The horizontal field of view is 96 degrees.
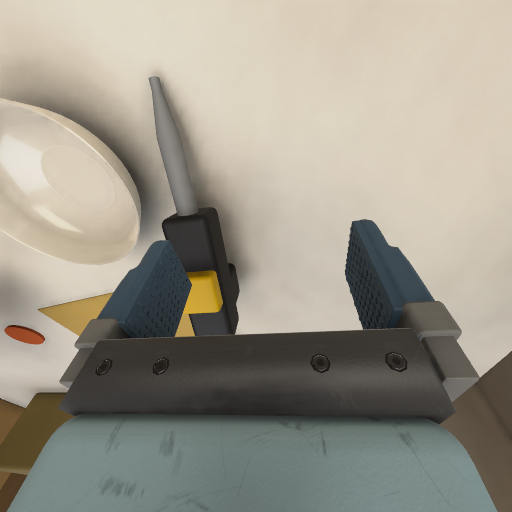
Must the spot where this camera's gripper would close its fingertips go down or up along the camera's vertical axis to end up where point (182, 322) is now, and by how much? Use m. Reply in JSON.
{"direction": "down", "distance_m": 0.144}

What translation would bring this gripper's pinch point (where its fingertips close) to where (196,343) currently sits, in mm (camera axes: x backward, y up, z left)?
(64, -25, 20)

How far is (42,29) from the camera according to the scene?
20.3 cm

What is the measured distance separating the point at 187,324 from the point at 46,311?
305mm

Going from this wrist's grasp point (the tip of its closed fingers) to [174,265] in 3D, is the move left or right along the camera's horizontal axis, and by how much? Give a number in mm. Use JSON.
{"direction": "left", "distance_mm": 48}

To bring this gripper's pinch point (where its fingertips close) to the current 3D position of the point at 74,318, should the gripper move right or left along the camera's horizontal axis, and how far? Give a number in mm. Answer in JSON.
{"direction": "left", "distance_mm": 407}

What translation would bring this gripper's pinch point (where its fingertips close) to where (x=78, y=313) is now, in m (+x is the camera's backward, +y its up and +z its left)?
(-0.367, -0.124, 0.387)

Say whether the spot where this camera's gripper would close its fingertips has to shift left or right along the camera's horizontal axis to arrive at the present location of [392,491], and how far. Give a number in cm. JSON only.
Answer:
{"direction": "right", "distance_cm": 2.1}

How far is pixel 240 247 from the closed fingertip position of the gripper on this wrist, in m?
0.228

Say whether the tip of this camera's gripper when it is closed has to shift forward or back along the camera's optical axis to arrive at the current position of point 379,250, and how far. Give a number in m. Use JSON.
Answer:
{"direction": "back", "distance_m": 0.038}

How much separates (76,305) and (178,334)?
21.6 cm

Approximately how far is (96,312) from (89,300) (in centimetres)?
4.2

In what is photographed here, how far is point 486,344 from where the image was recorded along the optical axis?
507 millimetres

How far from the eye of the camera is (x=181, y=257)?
0.267 metres

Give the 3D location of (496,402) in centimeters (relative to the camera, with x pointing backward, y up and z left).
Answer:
(-207.4, -131.9, -216.6)

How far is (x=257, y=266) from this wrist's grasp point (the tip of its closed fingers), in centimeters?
25.2

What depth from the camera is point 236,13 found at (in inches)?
7.49

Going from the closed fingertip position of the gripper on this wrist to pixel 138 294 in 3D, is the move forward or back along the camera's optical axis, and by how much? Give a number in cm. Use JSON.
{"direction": "back", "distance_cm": 3.4}

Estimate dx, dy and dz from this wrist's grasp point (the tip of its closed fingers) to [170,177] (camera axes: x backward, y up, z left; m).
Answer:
(-0.112, 0.084, 0.093)

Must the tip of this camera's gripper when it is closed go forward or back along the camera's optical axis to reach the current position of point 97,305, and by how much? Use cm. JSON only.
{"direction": "forward", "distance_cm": 34.3}
